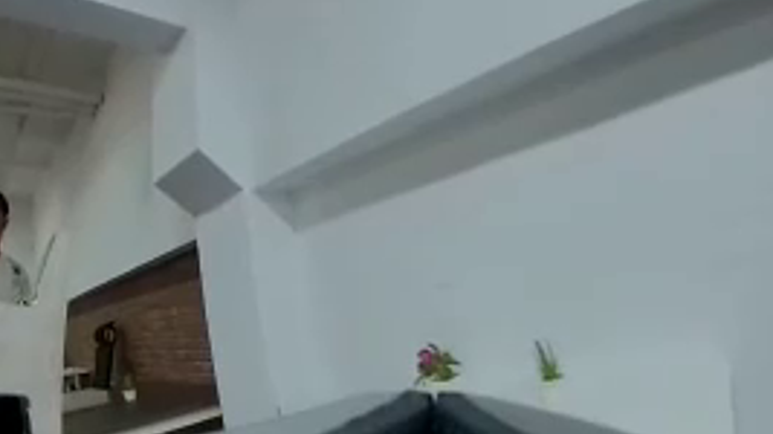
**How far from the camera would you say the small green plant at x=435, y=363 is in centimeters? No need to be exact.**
102

